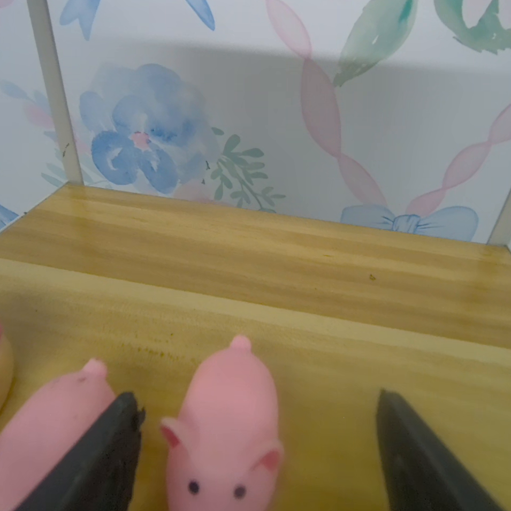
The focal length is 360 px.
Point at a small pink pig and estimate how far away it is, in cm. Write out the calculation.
Pixel: (225, 437)
Opposite edges: (165, 439), (278, 428)
Size in pixels = √((278 - 165)² + (439 - 428)²) = 114 px
True size ≈ 3.1 cm
Distance from the camera = focal length · true size / size in pixels = 360 · 3.1 / 114 = 9.8 cm
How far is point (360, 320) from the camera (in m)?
0.163
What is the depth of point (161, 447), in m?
0.116
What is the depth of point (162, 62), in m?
0.359
